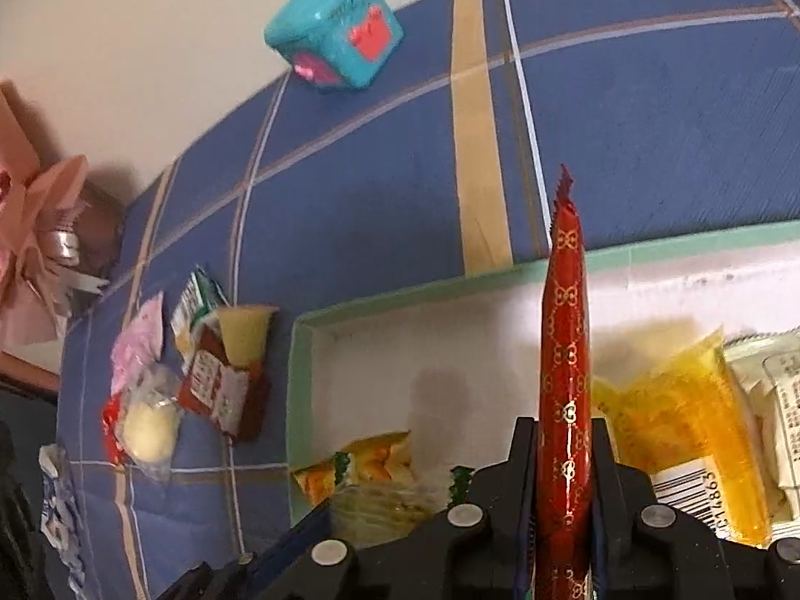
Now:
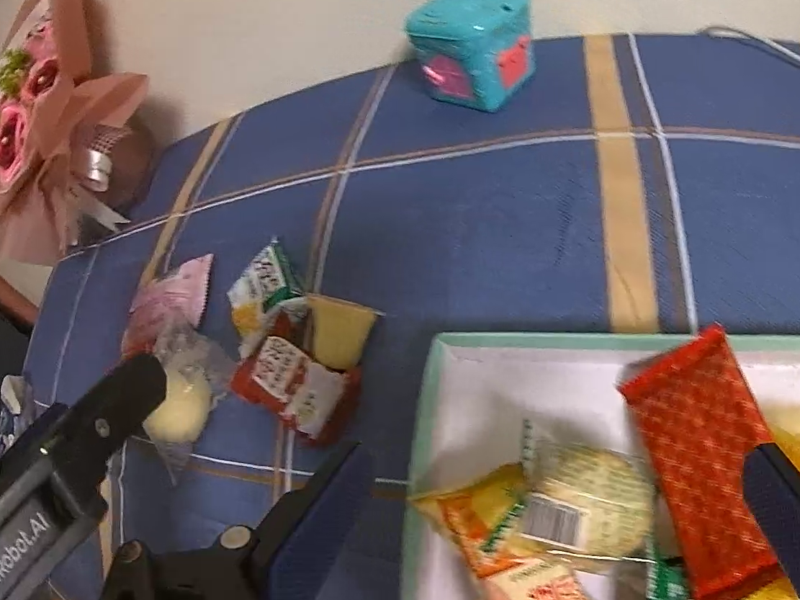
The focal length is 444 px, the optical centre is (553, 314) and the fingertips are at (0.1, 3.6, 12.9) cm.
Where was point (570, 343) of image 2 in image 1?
[419, 297]
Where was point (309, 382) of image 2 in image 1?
[223, 385]
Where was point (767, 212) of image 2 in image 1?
[643, 102]
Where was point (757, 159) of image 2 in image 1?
[635, 50]
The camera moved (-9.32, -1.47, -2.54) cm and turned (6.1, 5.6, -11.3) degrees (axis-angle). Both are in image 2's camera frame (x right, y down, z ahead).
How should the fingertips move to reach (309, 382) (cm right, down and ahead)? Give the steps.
In image 1: (223, 385)
Lens distortion: too large to triangulate
Depth by eye ≈ 21.3 cm
Right of the camera ≈ -13.3 cm
Down from the camera ≈ 3.7 cm
Offset = (right, down, depth) − fingertips = (-13.3, 3.7, 21.3) − (0.1, 3.6, 12.9) = (-13.4, 0.1, 8.4) cm
Is that point where the fingertips would close? no
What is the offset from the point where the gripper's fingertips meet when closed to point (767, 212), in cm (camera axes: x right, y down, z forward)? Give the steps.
In image 1: (643, 102)
Lens distortion: too large to triangulate
Depth by eye ≈ 26.0 cm
Right of the camera ≈ 14.0 cm
Down from the camera ≈ -6.7 cm
Offset = (right, down, depth) − fingertips = (14.0, -6.7, 26.0) − (0.1, 3.6, 12.9) = (13.9, -10.3, 13.1) cm
Is that point where the fingertips would close? no
